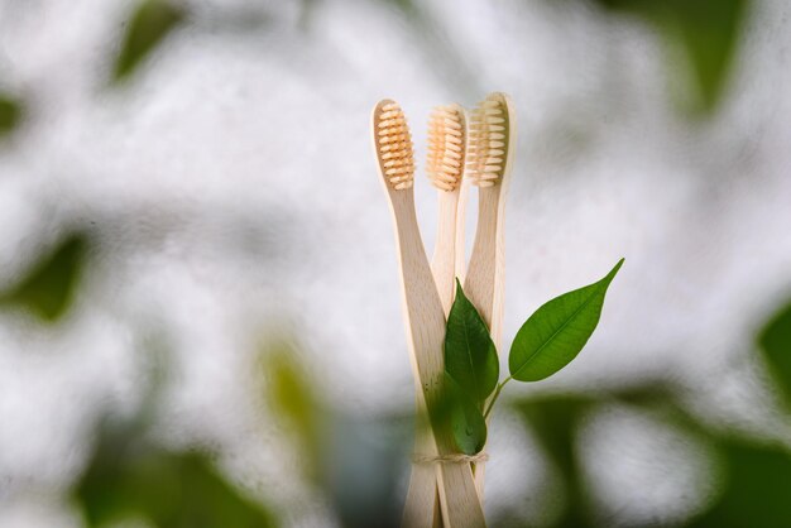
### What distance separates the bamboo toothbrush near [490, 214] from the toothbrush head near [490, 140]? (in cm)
2.4 cm

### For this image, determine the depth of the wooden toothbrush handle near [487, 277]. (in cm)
48.5 cm

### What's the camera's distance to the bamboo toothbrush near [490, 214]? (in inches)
19.2 in

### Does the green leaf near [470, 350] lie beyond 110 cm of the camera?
no

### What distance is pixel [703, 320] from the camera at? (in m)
0.567 m

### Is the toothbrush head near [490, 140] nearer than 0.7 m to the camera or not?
yes

